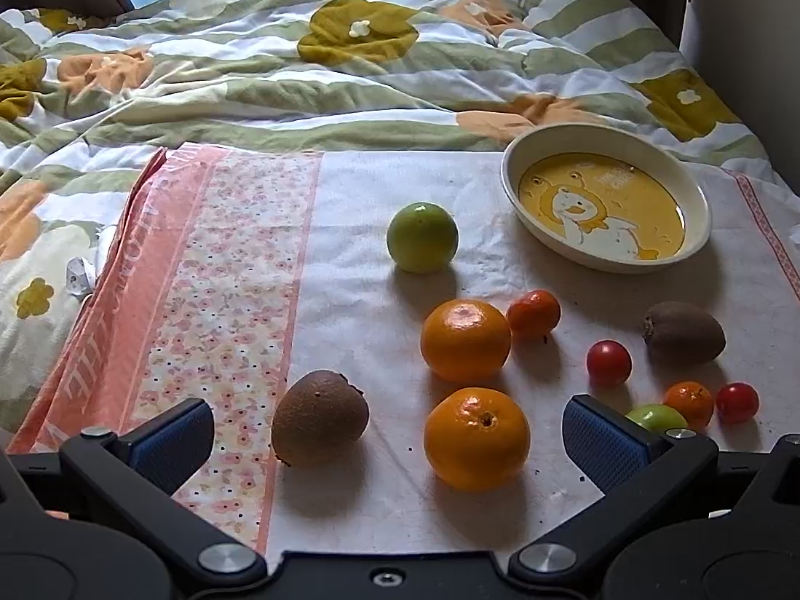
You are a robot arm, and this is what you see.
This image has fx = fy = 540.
From the lens, the orange at (478,432) is about 28.4 cm away.
For the orange at (478,432), the width is 6.0 cm.
The kiwi at (321,416) is at a depth of 30.4 cm.
To grasp the kiwi at (321,416), the gripper must open about 6.2 cm.
